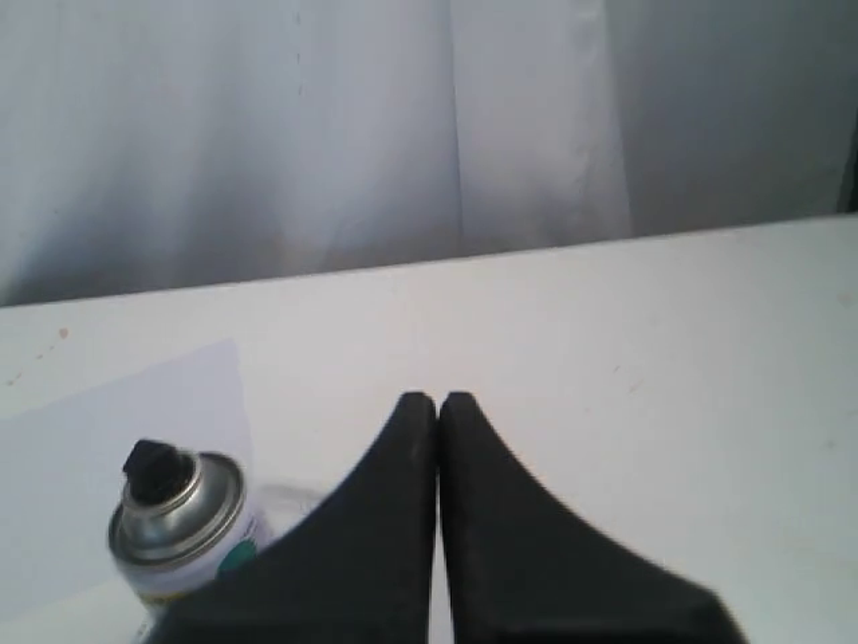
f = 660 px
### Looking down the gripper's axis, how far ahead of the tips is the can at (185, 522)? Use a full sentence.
The fingertips would come level with the can at (185, 522) after a forward move of 11.7 cm.

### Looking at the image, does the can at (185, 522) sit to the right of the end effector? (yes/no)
no

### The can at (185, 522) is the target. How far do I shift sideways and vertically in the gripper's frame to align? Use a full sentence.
To center the can at (185, 522) on the tool axis, the gripper moves 9.6 cm to the left and 10.4 cm down.

